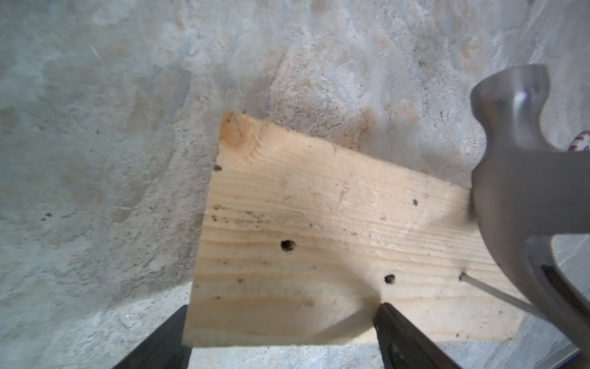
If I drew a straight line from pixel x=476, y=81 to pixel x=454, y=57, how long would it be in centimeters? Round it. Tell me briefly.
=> Looks like 2 cm.
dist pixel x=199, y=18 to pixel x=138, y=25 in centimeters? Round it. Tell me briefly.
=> About 2 cm.
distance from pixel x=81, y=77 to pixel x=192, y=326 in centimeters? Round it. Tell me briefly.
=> Somewhere around 10 cm.
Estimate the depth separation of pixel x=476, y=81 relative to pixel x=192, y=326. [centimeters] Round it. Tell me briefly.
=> 6 cm farther.
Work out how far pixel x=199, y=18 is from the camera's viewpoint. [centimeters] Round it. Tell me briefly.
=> I'd say 9 cm.
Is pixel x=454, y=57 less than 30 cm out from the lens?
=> Yes
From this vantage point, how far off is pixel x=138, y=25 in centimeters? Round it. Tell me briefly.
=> 8 cm or so.
